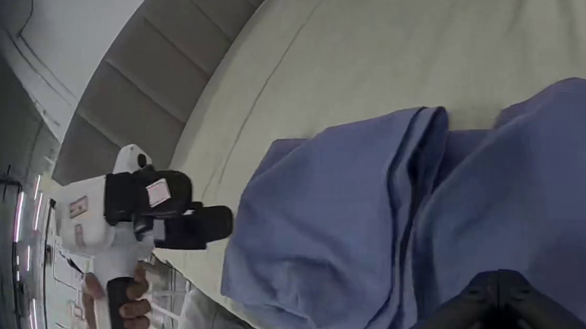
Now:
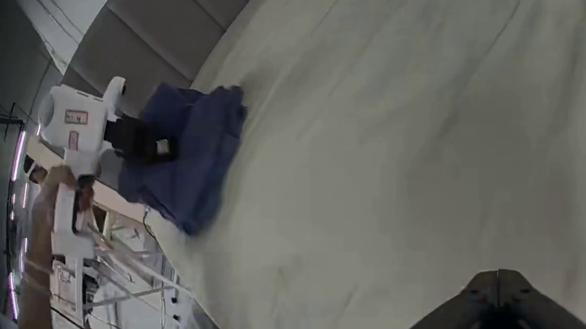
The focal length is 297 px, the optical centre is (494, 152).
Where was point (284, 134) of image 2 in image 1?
[259, 139]
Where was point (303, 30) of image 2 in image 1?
[271, 64]
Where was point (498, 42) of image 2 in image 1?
[392, 45]
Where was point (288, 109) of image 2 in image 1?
[261, 122]
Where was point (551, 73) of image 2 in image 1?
[421, 57]
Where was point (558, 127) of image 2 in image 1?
[420, 89]
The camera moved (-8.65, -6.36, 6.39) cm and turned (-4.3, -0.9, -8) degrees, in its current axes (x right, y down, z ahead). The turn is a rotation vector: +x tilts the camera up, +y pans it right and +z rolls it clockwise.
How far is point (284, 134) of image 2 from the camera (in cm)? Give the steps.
Same point in image 1: (259, 139)
Lens distortion: too large to triangulate
Depth by eye ≈ 23.9 cm
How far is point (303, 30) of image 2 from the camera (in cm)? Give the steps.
Same point in image 1: (271, 64)
Lens distortion: too large to triangulate
Depth by eye ≈ 32.0 cm
